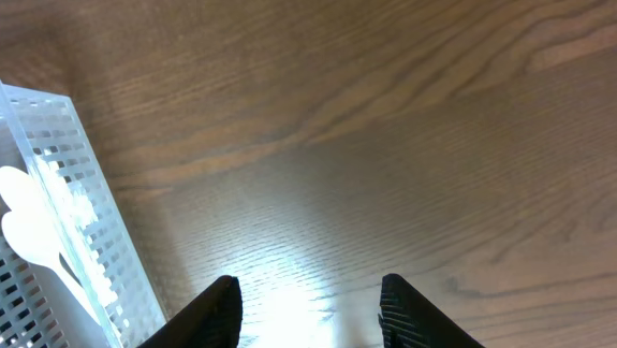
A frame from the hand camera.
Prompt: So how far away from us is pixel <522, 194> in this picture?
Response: 351 millimetres

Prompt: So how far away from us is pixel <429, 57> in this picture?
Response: 328 millimetres

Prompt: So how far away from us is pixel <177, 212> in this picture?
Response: 352 millimetres

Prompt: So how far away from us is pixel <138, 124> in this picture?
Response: 336 millimetres

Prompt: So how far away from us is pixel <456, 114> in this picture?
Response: 337 millimetres

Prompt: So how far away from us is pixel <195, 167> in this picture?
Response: 344 millimetres

